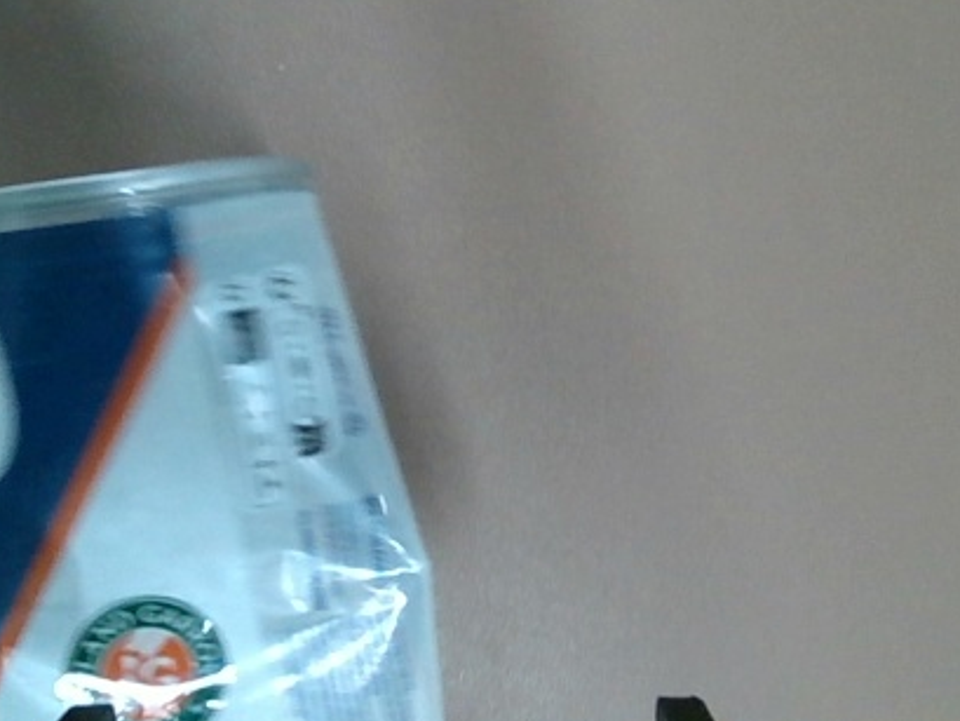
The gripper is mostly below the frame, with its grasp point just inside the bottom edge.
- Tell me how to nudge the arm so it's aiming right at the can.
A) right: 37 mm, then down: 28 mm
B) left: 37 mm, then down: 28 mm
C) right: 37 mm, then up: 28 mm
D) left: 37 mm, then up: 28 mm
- D
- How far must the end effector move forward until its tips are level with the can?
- 7 mm
